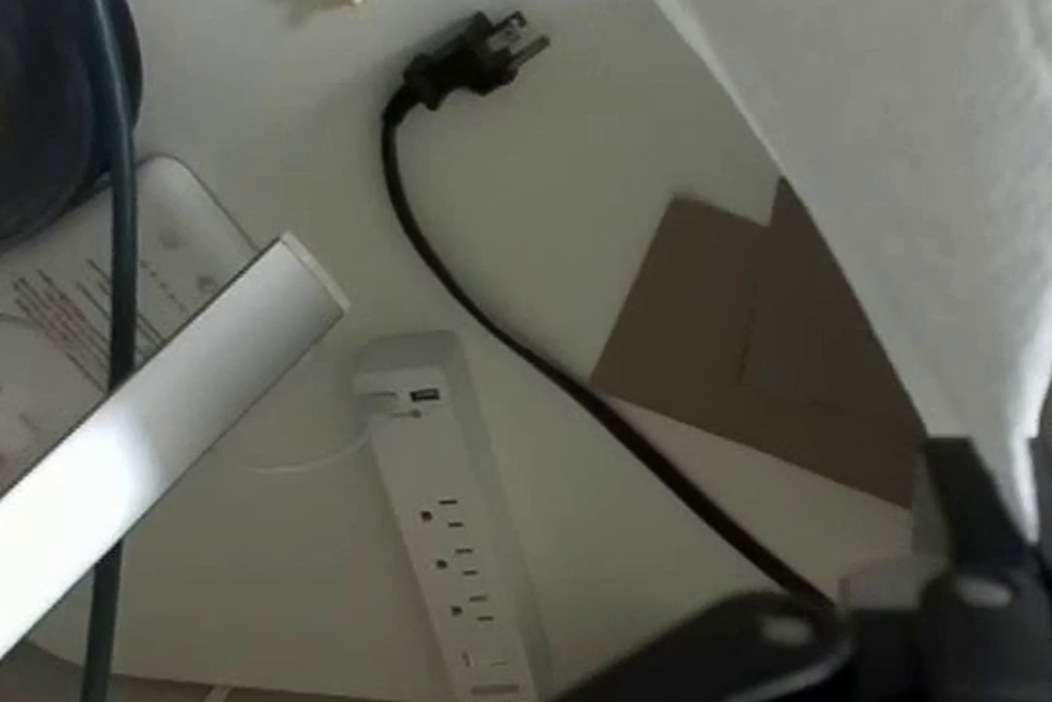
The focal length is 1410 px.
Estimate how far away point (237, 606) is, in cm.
71.9
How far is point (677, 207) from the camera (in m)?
0.59
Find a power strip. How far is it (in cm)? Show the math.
Location: (407, 378)
Edge pixels: (400, 539), (504, 508)
Span in the image = √((504 - 400)² + (539 - 508)²) = 109 px
Physical span ≈ 5.0 cm
Depth = focal length × physical span / span in the image = 1410 × 5.0 / 109 = 64.7 cm
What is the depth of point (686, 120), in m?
0.57
